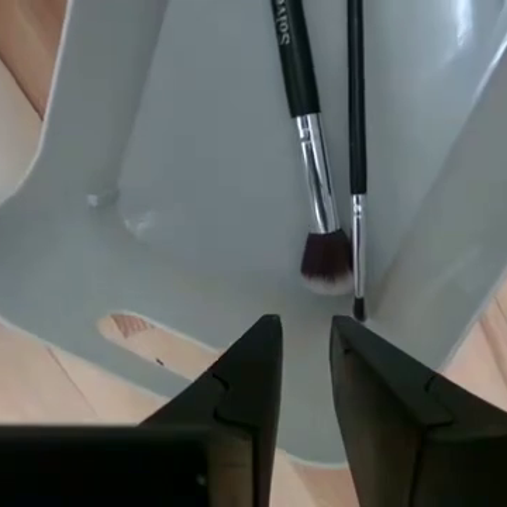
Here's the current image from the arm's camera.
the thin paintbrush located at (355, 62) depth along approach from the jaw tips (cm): 8.6
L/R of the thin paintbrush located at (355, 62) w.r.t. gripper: right
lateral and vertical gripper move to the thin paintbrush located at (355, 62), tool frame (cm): right 2.3, up 6.4
